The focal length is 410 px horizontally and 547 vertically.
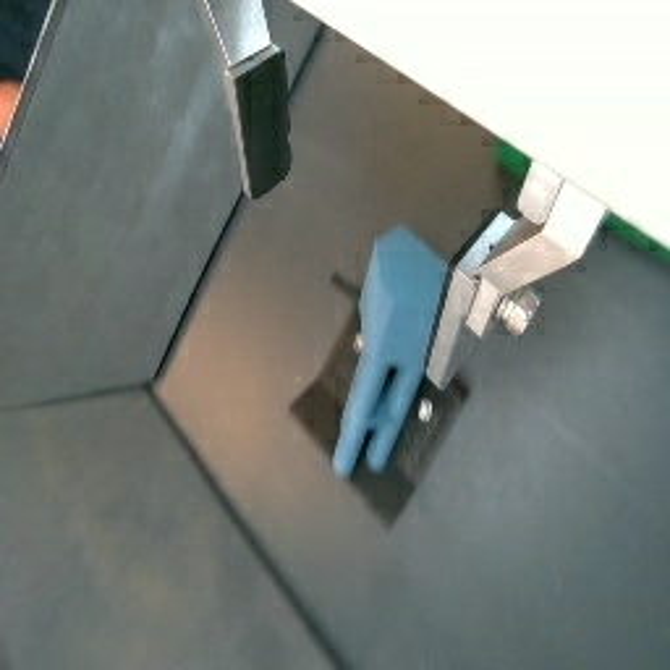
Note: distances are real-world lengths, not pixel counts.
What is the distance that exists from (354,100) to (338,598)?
36.6 centimetres

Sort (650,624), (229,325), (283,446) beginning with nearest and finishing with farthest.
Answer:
(650,624) < (283,446) < (229,325)

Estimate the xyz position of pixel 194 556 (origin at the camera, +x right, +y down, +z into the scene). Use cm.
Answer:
(-13.3, 16.6, 40.7)

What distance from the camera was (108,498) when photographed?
1.397ft

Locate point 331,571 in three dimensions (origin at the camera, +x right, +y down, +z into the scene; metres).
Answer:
(0.004, 0.171, 0.390)

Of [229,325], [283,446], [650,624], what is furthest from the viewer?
[229,325]

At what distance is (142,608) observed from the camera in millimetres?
379

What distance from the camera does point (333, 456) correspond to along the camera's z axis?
13.63 inches

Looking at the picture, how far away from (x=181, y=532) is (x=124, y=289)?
20.9 cm

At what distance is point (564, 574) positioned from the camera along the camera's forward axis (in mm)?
314

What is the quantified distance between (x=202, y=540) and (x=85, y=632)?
0.113 metres

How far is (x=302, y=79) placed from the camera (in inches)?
17.20

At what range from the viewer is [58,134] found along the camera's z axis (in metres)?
0.404

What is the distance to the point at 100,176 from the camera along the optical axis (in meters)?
0.421

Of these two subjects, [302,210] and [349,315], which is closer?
[349,315]

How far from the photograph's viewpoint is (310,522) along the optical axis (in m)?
0.403

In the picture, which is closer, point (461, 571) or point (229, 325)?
point (461, 571)

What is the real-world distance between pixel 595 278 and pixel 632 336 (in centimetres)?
4.1

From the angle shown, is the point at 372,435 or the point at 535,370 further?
the point at 372,435

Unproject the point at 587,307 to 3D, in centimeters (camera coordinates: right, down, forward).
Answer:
(20.5, -1.6, 31.8)

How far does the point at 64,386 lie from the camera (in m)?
0.469

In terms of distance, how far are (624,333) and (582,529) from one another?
11.7 centimetres

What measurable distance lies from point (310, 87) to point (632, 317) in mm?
336
